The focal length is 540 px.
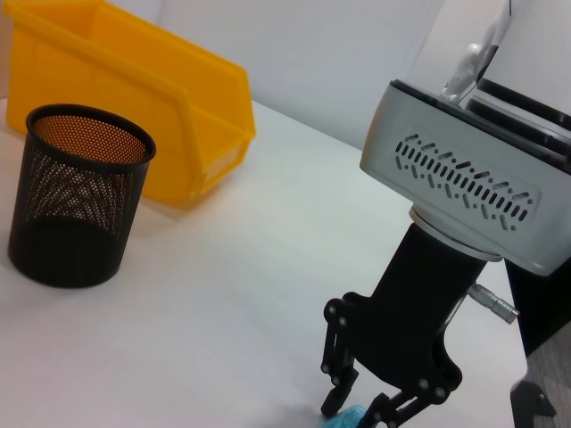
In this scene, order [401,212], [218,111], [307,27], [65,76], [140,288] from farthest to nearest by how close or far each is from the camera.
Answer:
1. [307,27]
2. [401,212]
3. [218,111]
4. [65,76]
5. [140,288]

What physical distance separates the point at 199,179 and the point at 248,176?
159 mm

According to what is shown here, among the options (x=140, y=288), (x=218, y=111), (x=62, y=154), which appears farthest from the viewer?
(x=218, y=111)

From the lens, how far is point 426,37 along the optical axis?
2.670 ft

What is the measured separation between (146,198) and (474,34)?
2.18 metres

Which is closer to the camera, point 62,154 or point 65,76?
point 62,154

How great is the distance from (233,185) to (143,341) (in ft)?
0.88

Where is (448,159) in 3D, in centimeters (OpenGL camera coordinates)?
(7.4, 2.5, -23.8)

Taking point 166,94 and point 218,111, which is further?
point 218,111

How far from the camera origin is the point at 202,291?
0.43 metres

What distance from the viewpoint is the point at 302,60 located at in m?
0.86

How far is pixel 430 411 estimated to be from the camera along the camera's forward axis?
41.5 cm

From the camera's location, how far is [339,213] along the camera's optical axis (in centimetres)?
64.4

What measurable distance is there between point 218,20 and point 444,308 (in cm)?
71.4

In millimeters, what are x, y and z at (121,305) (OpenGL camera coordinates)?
(-112, -63, -386)

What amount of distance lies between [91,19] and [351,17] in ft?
1.31

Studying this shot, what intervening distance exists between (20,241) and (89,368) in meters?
0.10

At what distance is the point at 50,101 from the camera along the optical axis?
0.50 m

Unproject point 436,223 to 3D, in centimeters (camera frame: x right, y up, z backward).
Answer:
(7.4, -0.3, -25.8)

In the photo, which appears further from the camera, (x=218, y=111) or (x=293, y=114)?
(x=293, y=114)

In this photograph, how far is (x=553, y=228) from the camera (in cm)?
22.5

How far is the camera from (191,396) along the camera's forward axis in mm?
343

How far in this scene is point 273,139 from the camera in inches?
30.23
